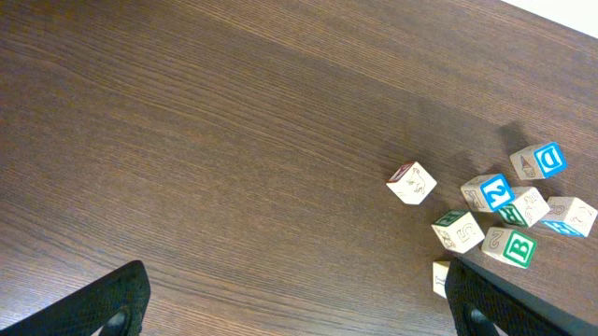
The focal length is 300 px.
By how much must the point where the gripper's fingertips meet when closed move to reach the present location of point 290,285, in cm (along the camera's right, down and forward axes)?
(-0.9, 8.2, 20.6)

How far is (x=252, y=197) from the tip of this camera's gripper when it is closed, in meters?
0.215

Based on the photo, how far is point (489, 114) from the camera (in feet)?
1.130

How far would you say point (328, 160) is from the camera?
1.041 feet

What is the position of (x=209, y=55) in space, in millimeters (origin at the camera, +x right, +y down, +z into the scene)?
(-93, -118, 313)

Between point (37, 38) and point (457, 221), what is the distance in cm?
44.9

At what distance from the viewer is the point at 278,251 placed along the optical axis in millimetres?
303

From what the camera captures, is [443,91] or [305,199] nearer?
[305,199]

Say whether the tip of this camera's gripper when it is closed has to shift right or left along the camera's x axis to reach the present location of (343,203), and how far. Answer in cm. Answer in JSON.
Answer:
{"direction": "right", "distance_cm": 4.6}

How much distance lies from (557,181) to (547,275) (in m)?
0.108

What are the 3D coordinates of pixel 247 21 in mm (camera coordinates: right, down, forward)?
(-56, -157, 321)

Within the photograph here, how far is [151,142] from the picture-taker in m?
0.298

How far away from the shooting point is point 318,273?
0.306m

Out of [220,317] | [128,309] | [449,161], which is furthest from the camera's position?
[449,161]

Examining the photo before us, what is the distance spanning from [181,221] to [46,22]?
0.782 feet

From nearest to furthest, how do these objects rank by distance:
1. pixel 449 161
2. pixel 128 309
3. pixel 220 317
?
pixel 128 309 < pixel 220 317 < pixel 449 161

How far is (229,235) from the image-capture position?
0.980 ft

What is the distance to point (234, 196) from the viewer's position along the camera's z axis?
0.303 meters

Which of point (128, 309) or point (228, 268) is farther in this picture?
point (228, 268)

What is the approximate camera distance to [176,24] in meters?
0.312

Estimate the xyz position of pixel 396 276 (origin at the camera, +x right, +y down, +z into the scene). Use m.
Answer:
(0.101, 0.112, 0.315)

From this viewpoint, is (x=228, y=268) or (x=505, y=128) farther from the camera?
(x=505, y=128)

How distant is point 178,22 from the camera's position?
0.312 m

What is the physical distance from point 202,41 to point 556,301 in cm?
47.8

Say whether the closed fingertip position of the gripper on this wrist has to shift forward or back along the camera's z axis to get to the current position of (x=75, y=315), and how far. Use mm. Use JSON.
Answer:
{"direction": "back", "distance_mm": 30}

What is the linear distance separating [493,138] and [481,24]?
13.6 centimetres

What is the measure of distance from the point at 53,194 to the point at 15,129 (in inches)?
2.84
